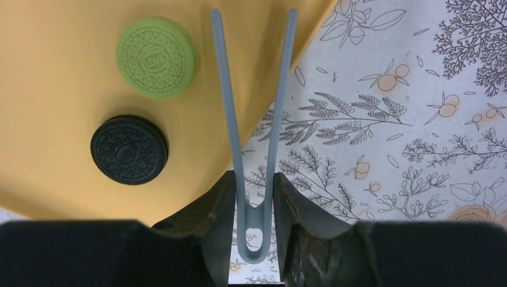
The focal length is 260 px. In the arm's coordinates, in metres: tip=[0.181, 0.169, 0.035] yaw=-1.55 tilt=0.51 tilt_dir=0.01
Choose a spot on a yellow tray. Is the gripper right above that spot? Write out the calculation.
Yellow tray: pixel (66, 89)
Spot straight below the gripper: (254, 156)
Error right in the image: about -0.115 m
Error up in the image: about 0.047 m
Image right, in the arm's axes = (cos(yaw), sin(yaw)) = (cos(-1.55), sin(-1.55)) = (0.021, -1.000)
Image up, in the arm's axes = (-sin(yaw), cos(yaw)) = (1.000, 0.021)
Move = error right * image right + error up * image up = -0.115 * (0.021, -1.000) + 0.047 * (1.000, 0.021) = (0.045, 0.116) m
Goal = tip + move = (0.181, 0.169) + (0.045, 0.116) = (0.226, 0.285) m
Distance to move = sqrt(0.045^2 + 0.116^2) = 0.124 m
Lined up (within 0.02 m)? 0.124 >= 0.02, so no
